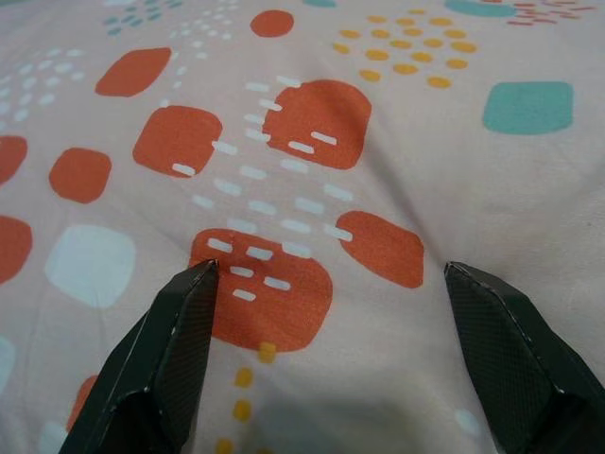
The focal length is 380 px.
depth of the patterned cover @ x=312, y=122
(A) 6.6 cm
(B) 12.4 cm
(B) 12.4 cm
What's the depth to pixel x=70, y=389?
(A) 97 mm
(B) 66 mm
(A) 97 mm
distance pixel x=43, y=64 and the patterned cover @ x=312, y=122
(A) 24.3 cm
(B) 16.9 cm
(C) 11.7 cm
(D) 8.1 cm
(C) 11.7 cm
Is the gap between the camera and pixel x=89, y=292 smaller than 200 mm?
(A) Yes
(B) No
(A) Yes
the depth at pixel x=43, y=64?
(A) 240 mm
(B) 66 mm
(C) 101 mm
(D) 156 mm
(D) 156 mm
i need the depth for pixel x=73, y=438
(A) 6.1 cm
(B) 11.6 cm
(A) 6.1 cm
